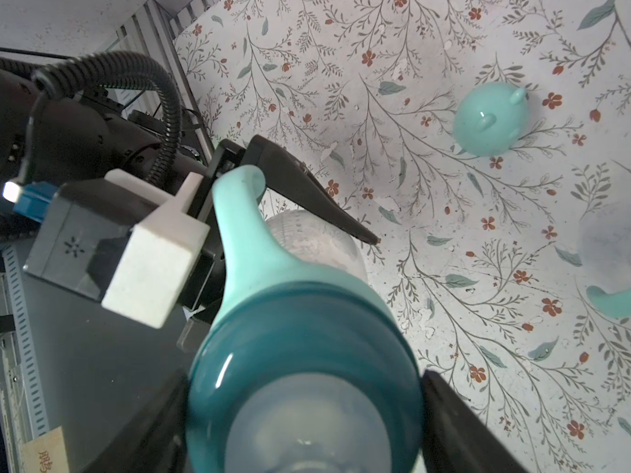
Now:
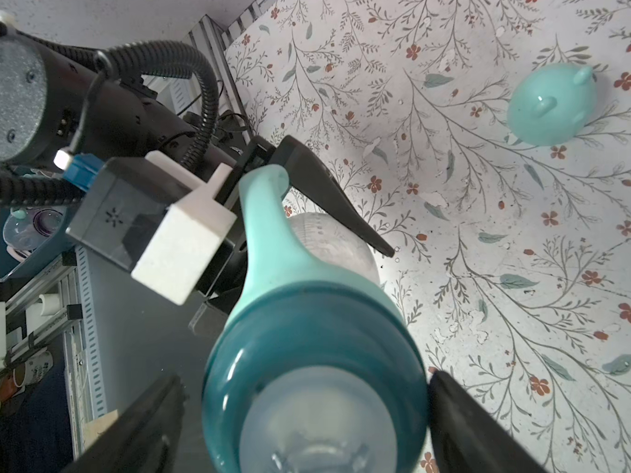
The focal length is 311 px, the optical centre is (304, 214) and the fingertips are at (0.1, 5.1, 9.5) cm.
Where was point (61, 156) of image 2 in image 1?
[10, 188]
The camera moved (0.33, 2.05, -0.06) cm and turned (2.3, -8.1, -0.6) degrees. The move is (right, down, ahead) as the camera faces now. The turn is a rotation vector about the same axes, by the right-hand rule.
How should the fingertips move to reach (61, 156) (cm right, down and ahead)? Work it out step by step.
In image 1: (10, 188)
Lens distortion: small
Corrected for the turn = (10, 188) rotated by (-2.3, 8.1, 0.6) degrees = (85, 200)
Shift in y = 200 - 156 = 44 px
Pixels from centre = 200 - 214 = -14 px
Depth = (focal length · move down - pixels from centre · move ahead) / shift = (311 · 2.05 - (-14) · (-0.06)) / 44 = (637.55 - 0.84) / 44 = 636.71 / 44 = 14.5 cm
Right of the camera ≈ -11.4 cm
Down from the camera ≈ -2.5 cm
From the fingertips = (right, down, depth) - fingertips = (-11.4, -2.5, 14.5) - (0.1, 5.1, 9.5) = (-11.5, -7.6, 5.0) cm
Is that point where the fingertips would close? no
